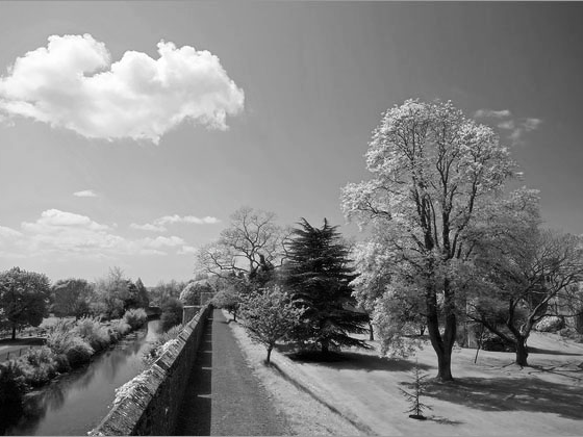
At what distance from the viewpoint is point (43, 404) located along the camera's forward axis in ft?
71.4

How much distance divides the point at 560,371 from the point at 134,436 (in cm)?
2420

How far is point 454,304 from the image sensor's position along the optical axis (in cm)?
1794

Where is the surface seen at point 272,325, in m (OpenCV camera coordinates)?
(-1.10, 6.16, 22.66)

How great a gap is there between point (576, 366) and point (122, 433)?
27016 mm

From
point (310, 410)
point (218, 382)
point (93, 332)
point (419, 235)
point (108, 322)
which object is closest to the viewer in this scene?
point (310, 410)

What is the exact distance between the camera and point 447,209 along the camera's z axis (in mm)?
19320

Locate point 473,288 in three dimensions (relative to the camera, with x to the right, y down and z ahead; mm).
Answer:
(8144, 3150, 17552)

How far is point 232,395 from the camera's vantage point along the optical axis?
1555 cm

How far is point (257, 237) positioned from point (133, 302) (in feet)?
147

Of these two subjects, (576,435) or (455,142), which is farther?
(455,142)

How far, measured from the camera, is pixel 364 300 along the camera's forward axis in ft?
68.2

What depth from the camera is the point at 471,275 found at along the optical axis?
17.2 metres

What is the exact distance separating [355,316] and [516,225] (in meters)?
12.4

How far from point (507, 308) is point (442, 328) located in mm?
16480

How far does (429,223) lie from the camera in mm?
19853

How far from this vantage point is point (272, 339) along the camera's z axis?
22.6 metres

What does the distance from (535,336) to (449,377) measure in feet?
87.4

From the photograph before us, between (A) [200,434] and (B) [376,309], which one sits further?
(B) [376,309]

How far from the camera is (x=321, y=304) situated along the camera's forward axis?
26.7m

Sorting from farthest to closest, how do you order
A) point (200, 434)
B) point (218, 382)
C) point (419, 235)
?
point (419, 235), point (218, 382), point (200, 434)

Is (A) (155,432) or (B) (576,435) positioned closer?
(A) (155,432)

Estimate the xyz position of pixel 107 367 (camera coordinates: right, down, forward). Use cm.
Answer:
(-1475, 1201, 3159)
